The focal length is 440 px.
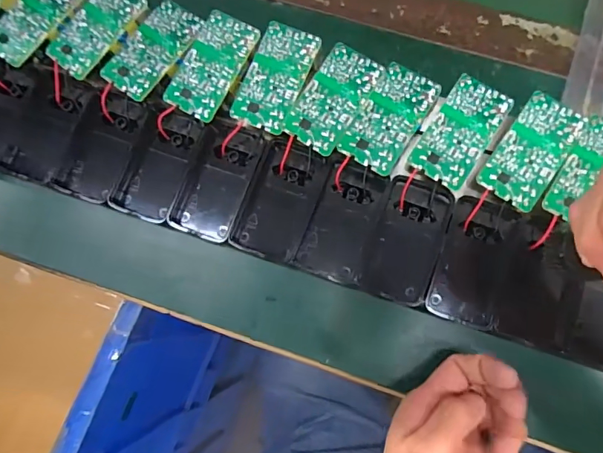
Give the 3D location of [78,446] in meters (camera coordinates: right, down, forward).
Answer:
(-0.182, 0.181, 0.380)

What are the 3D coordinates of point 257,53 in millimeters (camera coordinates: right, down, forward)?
(-30, -121, 310)

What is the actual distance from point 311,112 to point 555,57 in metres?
0.231

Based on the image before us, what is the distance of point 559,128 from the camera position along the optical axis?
0.276 m

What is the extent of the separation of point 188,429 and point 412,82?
24.57 inches

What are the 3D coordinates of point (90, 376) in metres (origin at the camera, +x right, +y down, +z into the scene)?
(-0.171, 0.122, 0.376)

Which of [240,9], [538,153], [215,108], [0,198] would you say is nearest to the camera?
[538,153]

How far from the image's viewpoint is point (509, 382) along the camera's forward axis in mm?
271

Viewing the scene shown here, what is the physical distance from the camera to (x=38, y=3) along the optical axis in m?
0.329

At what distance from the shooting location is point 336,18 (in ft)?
1.262

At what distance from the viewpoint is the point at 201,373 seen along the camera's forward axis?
0.663m

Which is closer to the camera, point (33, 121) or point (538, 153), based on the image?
point (538, 153)

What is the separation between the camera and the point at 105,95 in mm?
323

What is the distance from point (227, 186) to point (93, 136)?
0.103m

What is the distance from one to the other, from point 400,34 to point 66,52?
26.4 cm

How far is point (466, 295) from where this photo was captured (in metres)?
0.289

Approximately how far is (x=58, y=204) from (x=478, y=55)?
1.279 ft

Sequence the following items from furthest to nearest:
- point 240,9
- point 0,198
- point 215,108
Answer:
point 0,198, point 240,9, point 215,108

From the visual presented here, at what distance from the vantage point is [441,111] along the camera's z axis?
0.289m

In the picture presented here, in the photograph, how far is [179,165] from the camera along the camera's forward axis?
326mm

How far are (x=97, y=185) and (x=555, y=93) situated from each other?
0.369 metres

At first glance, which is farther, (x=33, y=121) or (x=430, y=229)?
(x=33, y=121)

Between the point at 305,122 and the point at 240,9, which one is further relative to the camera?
the point at 240,9
